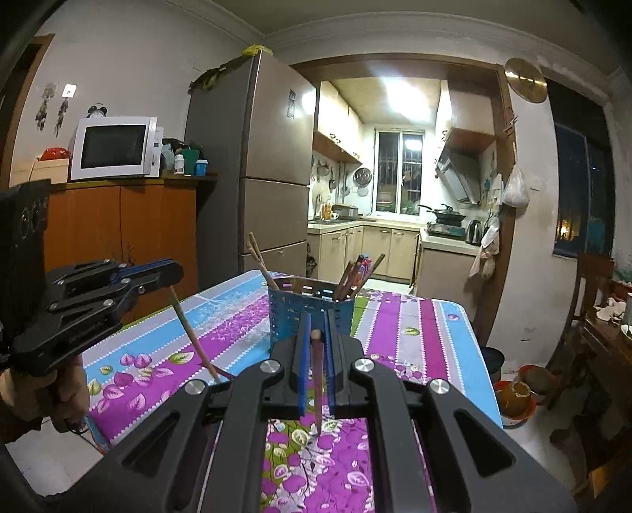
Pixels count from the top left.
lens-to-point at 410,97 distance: 2.12 metres
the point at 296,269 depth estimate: 1.47 metres
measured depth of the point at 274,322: 0.40 metres
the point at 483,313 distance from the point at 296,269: 1.33 metres
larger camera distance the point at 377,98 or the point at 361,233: the point at 361,233
